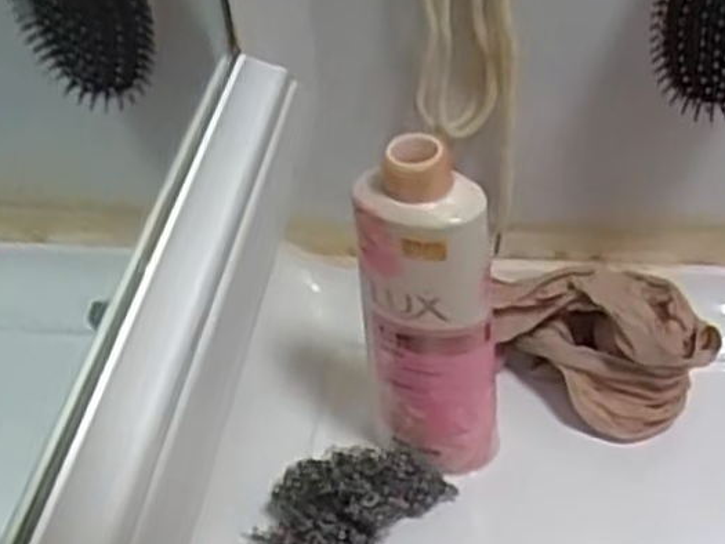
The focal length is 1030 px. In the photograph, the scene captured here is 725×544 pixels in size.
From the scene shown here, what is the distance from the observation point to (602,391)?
1.851ft

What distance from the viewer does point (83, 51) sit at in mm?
539

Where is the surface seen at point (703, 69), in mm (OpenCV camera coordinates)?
(166, -99, 496)

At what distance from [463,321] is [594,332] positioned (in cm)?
11.2

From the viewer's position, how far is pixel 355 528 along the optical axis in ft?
1.73

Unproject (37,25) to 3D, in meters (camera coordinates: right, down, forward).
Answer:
(-0.164, -0.125, 0.539)

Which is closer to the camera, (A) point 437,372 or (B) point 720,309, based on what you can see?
(A) point 437,372

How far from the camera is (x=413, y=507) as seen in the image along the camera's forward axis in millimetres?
536

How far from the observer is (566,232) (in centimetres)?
63.4

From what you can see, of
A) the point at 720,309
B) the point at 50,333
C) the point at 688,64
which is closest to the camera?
the point at 688,64

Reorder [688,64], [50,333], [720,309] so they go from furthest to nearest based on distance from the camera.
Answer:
[50,333], [720,309], [688,64]

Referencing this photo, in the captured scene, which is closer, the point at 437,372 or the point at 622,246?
the point at 437,372

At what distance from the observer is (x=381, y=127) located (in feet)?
1.87

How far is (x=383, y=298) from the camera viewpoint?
1.617 feet

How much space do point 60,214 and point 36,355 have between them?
0.319 feet

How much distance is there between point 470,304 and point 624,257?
0.635 ft

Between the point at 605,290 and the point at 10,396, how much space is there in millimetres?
360

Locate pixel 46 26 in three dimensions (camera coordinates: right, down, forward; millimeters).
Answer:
(-159, -124, 537)

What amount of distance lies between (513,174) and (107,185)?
26.2 centimetres

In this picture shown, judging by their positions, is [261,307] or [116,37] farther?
[261,307]

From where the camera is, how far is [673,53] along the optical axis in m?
0.49

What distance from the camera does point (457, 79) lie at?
551mm
